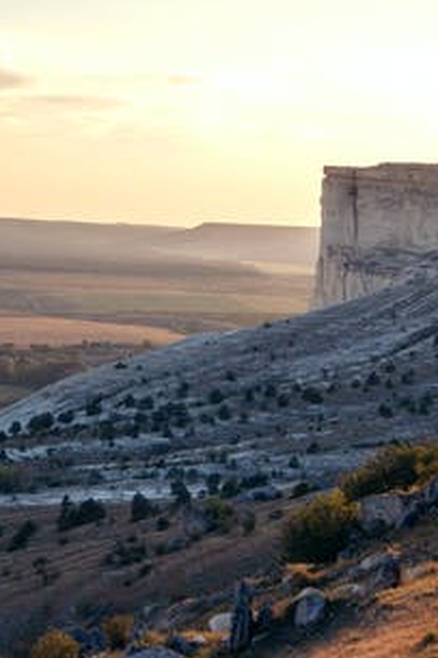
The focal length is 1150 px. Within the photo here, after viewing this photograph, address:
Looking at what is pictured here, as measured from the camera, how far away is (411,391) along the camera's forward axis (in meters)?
51.1

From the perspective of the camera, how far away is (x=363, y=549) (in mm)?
27813

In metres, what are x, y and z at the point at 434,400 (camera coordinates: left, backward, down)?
(-9.21, -48.48, 3.03)

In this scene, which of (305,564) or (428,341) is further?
(428,341)

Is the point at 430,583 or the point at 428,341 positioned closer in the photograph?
the point at 430,583

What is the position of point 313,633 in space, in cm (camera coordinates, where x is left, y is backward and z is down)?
(-189, -2263, 613)

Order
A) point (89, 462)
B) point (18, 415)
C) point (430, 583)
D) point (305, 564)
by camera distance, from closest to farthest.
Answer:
1. point (430, 583)
2. point (305, 564)
3. point (89, 462)
4. point (18, 415)

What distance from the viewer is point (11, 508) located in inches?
1748

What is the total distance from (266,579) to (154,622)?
321cm

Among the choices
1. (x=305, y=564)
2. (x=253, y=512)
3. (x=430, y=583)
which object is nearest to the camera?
(x=430, y=583)

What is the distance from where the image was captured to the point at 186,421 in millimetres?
54255

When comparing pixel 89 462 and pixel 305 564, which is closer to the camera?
pixel 305 564

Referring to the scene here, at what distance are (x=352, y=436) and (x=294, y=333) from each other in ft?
67.3

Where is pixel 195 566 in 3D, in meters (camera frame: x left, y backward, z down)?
(0.69, -32.28, 6.73)

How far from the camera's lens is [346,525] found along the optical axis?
28.9 meters

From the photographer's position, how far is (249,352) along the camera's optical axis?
64.9 m

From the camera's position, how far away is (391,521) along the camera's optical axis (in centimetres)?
2872

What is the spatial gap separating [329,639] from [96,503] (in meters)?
21.0

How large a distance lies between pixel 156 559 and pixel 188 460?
45.3 ft

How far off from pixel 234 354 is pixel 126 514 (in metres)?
25.1

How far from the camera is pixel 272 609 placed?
24225 mm

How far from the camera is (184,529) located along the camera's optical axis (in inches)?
1413

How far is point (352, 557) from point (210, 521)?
29.8ft
